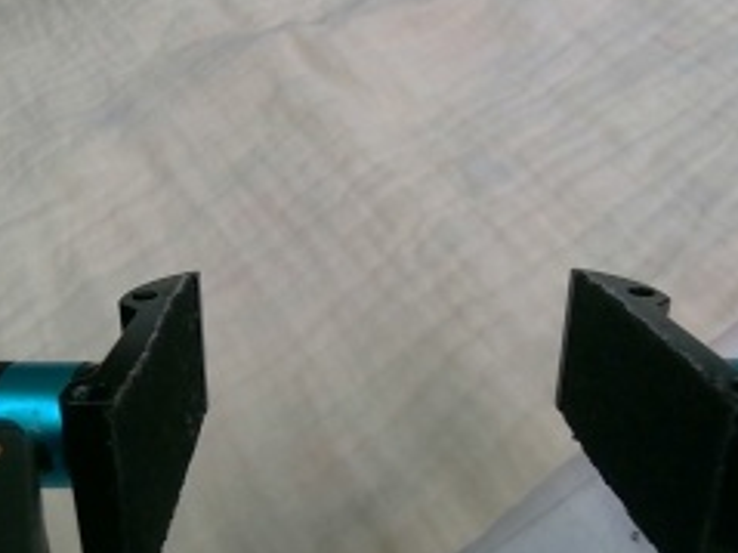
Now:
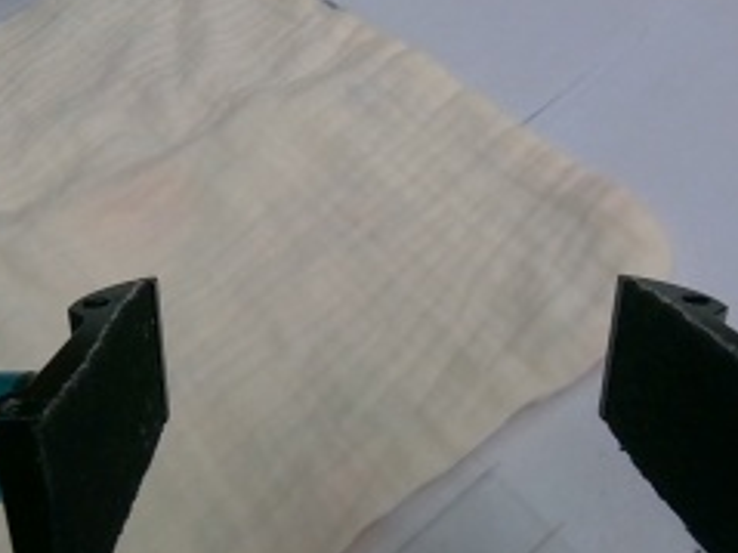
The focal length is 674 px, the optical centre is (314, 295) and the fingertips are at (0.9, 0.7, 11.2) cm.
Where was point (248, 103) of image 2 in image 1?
out of view
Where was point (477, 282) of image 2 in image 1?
out of view
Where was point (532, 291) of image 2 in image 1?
out of view
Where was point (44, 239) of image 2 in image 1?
[353, 37]
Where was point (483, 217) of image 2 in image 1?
out of view
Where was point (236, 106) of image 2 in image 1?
out of view
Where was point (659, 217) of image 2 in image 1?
out of view
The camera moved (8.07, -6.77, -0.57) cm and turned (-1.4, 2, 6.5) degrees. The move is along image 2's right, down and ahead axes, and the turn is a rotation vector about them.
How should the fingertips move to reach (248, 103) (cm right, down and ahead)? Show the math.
Match in image 1: out of view, so can't triangulate
Estimated depth ~ 24.5 cm
Right of the camera = (x - centre x) * depth / focal length = (248 - 314) * 24.5 / 674 = -2.4 cm
Down from the camera = (y - centre y) * depth / focal length = (103 - 295) * 24.5 / 674 = -7.0 cm
Offset = (right, down, depth) - fingertips = (-2.4, -7.0, 24.5) - (0.9, 0.7, 11.2) = (-3.3, -7.7, 13.3) cm
Between the fingers? no
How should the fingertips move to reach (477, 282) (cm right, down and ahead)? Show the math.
Match in image 1: out of view, so can't triangulate
Estimated depth ~ 18.8 cm
Right of the camera = (x - centre x) * depth / focal length = (477 - 314) * 18.8 / 674 = 4.5 cm
Down from the camera = (y - centre y) * depth / focal length = (282 - 295) * 18.8 / 674 = -0.4 cm
Offset = (right, down, depth) - fingertips = (4.5, -0.4, 18.8) - (0.9, 0.7, 11.2) = (3.6, -1.1, 7.6) cm
Between the fingers? no
